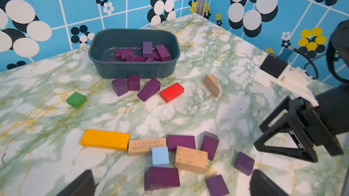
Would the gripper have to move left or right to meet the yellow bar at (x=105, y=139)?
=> left
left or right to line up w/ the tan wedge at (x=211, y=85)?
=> right
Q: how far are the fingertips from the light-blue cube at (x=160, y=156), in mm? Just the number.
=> 211
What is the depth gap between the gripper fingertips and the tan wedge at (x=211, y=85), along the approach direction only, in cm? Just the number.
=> 33.6
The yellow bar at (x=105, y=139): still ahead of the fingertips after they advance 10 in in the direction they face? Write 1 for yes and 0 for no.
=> 0
